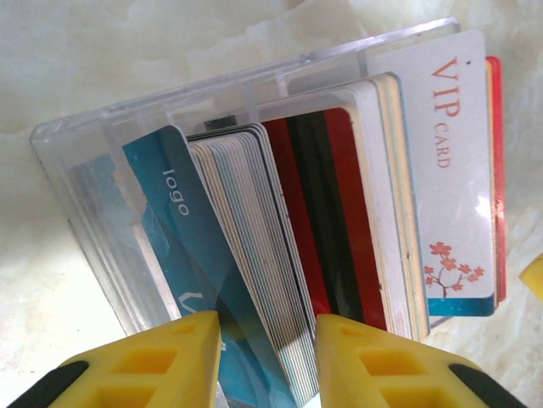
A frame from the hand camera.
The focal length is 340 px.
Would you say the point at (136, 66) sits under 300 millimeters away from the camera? Yes.
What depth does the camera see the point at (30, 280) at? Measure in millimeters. 109 millimeters, roughly.
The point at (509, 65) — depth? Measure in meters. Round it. Somewhere near 0.23 meters.
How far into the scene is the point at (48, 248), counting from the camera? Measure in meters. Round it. The camera is 0.11 meters from the point at (48, 248).
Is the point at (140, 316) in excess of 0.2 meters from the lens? No.
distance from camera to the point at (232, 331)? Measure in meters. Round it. Around 0.09 meters.
